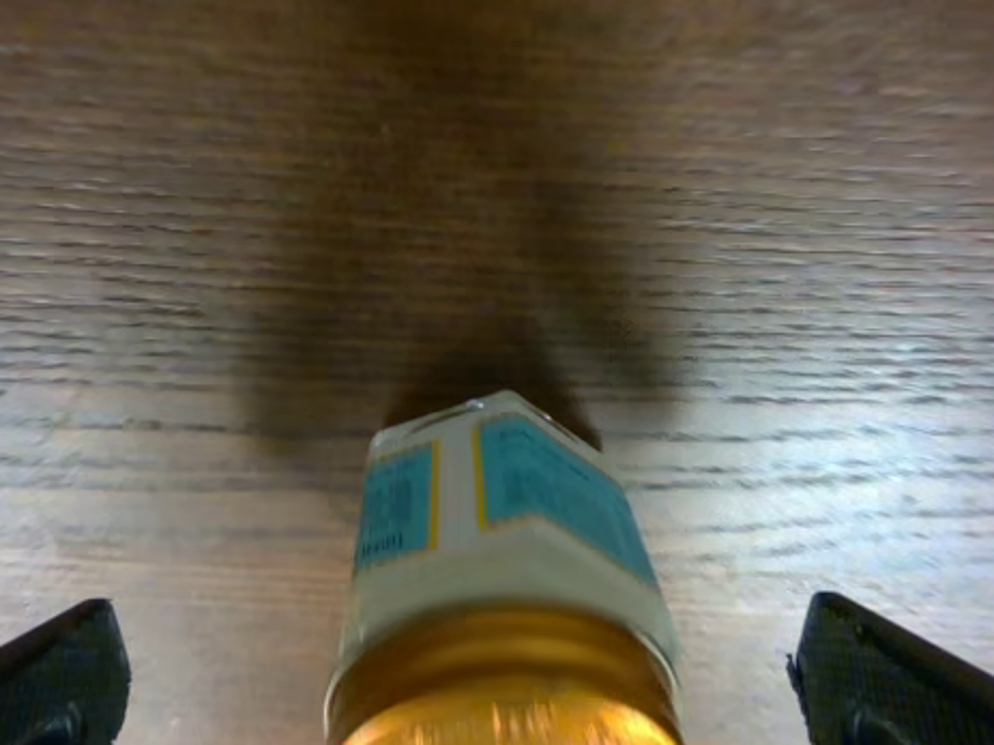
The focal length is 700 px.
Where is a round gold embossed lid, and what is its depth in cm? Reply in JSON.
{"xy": [501, 688], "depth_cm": 6.4}
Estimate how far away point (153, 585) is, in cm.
12.5
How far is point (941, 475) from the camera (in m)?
0.12
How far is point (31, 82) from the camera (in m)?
0.08
